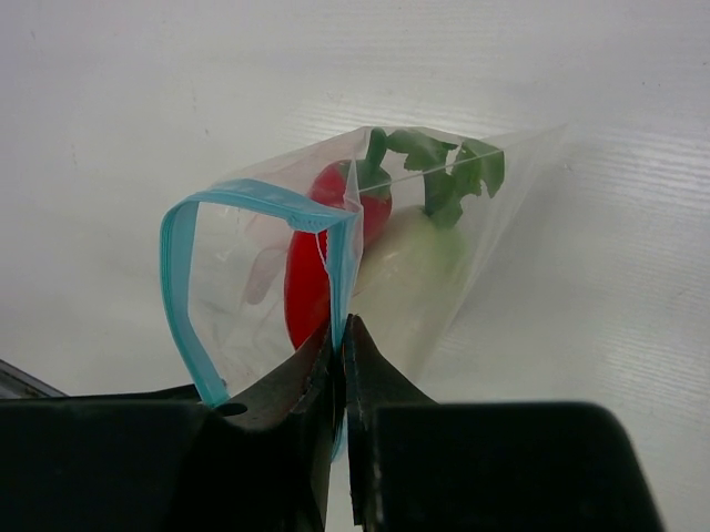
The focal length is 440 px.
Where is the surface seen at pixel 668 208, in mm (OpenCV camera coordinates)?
(175, -34, 244)

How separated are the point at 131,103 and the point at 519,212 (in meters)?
0.362

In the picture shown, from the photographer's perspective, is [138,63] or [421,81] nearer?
[421,81]

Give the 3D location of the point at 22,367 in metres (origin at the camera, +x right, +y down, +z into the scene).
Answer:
(-0.456, 0.134, 0.591)

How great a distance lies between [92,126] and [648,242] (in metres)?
0.491

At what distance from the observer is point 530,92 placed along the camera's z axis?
0.863 ft

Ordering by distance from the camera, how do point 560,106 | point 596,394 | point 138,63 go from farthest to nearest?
point 138,63, point 596,394, point 560,106

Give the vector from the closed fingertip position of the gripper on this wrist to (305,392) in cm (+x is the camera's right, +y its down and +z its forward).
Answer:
(-0.5, 0.4, -6.6)

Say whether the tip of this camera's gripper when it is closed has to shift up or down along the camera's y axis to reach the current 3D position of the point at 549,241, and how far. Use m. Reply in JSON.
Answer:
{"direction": "up", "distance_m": 0.037}

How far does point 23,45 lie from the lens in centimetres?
46.0

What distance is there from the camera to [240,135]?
0.362m

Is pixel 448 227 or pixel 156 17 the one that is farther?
pixel 156 17

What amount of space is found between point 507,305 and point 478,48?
16.6 centimetres

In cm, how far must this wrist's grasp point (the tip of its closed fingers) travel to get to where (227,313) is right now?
23.6

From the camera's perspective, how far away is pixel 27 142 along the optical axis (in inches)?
19.28

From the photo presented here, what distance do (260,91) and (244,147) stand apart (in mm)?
47

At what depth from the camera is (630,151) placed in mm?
247

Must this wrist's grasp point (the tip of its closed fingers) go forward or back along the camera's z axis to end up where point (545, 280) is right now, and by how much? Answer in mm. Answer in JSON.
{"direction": "forward", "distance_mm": 131}

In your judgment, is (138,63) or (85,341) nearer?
(138,63)

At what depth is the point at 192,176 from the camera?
1.288 ft

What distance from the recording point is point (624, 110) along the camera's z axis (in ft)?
0.801

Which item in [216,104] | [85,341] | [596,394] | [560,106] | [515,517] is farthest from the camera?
[85,341]

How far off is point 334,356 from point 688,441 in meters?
0.268

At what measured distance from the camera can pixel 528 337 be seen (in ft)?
0.957

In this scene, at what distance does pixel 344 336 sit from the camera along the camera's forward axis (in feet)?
0.400

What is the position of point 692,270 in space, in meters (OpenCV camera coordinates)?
(0.189, 0.001, 0.245)

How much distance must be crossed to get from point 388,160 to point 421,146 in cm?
2.4
